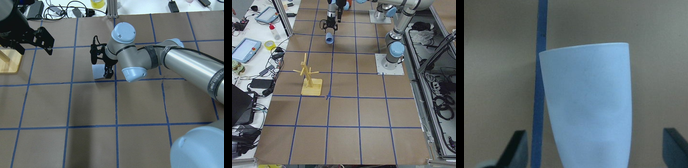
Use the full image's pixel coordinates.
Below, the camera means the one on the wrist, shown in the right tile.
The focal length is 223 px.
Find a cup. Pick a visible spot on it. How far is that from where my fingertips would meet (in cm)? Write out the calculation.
Where the fingertips would meet: at (593, 134), depth ≈ 16.0 cm
Cup: at (588, 106), depth ≈ 16.9 cm
Ahead = object depth - fingertip depth = 16.9 - 16.0 = 0.9 cm
Right of the fingertips ≈ -0.3 cm
Down from the fingertips ≈ -1.8 cm
Straight-line distance = sqrt(ahead^2 + right^2 + down^2) = sqrt(0.9^2 + (-0.3)^2 + (-1.8)^2) = 2.0 cm
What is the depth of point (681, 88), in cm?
25.2
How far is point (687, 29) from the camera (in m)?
0.264
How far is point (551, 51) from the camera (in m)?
0.179
